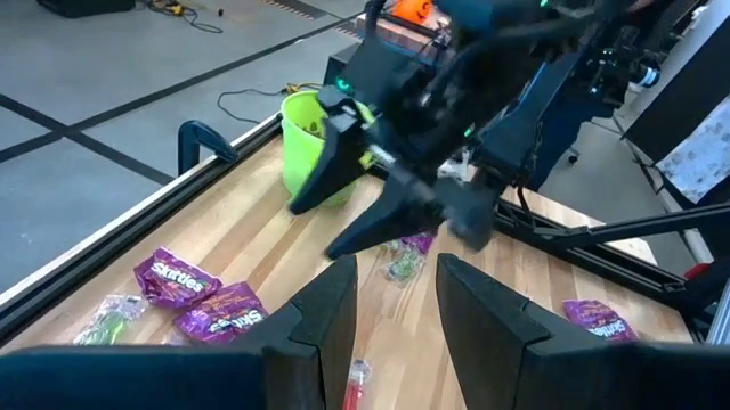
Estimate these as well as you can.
(1) whats the distance to the purple packet at (176,284) from the gripper fingers
Options: 161 millimetres | 77 millimetres | 337 millimetres | 706 millimetres
Solution: 337 millimetres
(2) I need to center on the magenta-purple packet at (229,312). Shift left or right?
Options: left | right
Solution: left
(3) In the camera's picture, would you move the gripper up or down to point at the magenta-purple packet at (229,312)?
Options: down | up
Solution: down
